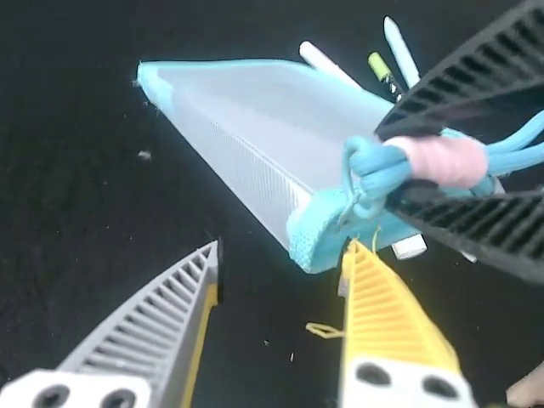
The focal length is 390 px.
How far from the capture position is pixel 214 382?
0.231 m

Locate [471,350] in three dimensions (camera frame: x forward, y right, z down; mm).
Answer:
(239, 128, 94)

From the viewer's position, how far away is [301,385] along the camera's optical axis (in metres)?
0.232

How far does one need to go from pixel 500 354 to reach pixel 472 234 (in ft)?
0.590

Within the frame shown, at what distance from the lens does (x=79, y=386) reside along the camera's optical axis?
0.072 meters

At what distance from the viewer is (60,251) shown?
0.883ft

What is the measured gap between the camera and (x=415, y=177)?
0.427 feet

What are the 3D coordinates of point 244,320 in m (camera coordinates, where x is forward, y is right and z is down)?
(0.249, -0.012, 0.079)

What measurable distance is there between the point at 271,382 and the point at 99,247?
0.147 metres

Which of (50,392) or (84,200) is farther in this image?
(84,200)

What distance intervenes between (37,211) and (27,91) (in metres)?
0.122

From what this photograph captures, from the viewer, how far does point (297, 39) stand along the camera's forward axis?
375 millimetres

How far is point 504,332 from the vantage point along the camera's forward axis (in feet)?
0.802

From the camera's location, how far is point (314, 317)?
0.250m

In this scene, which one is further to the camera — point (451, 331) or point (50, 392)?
point (451, 331)

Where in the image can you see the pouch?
[256, 119]

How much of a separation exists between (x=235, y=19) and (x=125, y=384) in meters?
0.381
